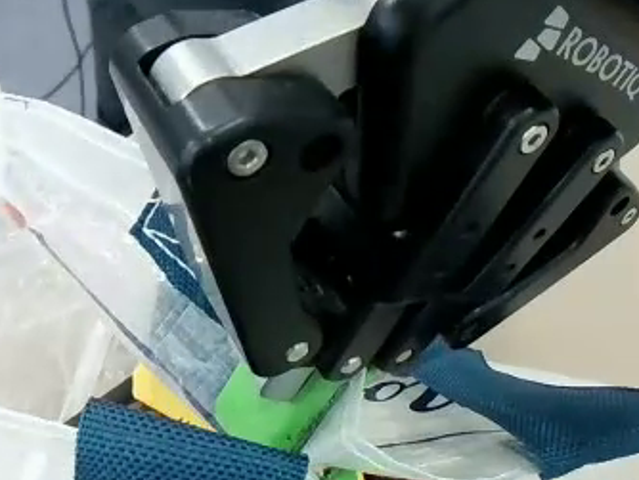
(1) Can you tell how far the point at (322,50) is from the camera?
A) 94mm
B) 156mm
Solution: A
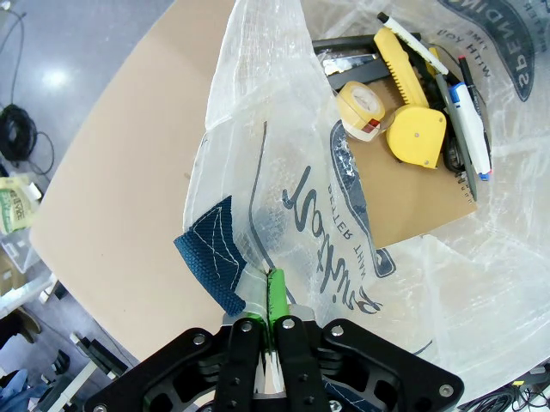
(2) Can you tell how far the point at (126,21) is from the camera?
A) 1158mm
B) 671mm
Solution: A
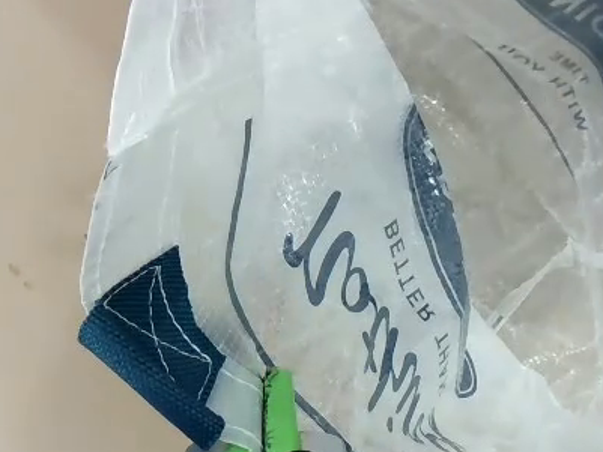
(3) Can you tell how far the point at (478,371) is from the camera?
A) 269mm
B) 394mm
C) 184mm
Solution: A
